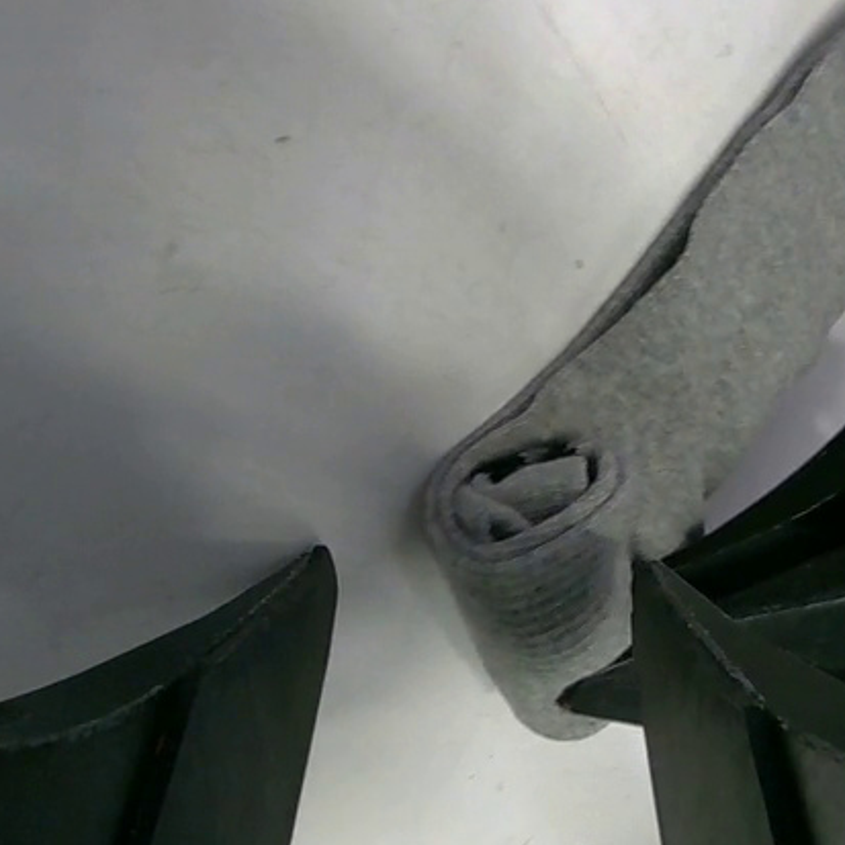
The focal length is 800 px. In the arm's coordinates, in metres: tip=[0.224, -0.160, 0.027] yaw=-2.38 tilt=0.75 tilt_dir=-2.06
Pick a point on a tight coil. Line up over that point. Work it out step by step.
Tight coil: at (530, 516)
Spot straight below the gripper: (445, 543)
Offset right in the image ≈ 0.018 m
Offset up in the image ≈ 0.000 m
Image right, in the arm's axes = (cos(yaw), sin(yaw)) = (cos(-2.38), sin(-2.38)) = (-0.724, -0.690)
Image up, in the arm's axes = (-sin(yaw), cos(yaw)) = (0.690, -0.724)
Move = offset right · image right + offset up · image up = 0.018 · (-0.724, -0.690) + 0.000 · (0.690, -0.724) = (-0.013, -0.012) m
Target = tip + move = (0.224, -0.160) + (-0.013, -0.012) = (0.211, -0.172) m
Distance to move = √((-0.013)² + (-0.012)²) = 0.018 m
Lined up before moving (within 0.02 m)? 0.018 < 0.02, so yes
